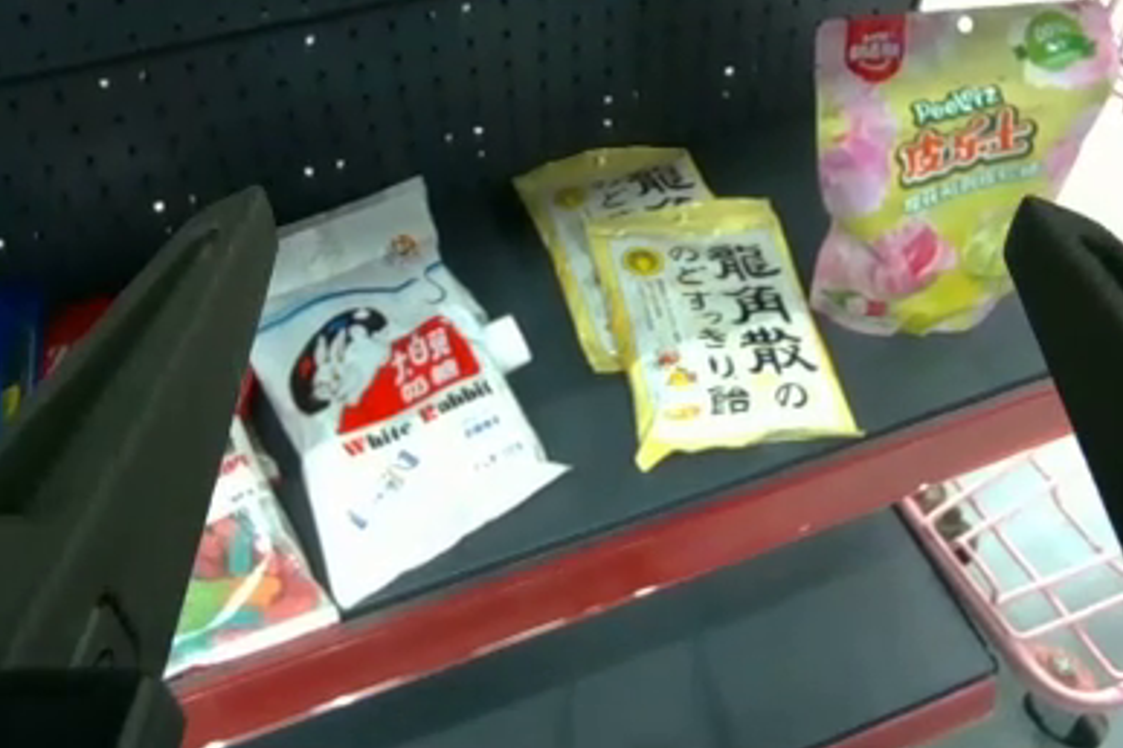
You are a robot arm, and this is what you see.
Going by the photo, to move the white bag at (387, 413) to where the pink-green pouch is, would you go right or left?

Right

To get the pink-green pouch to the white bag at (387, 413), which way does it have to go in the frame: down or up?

Down

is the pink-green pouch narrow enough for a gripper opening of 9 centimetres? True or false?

False

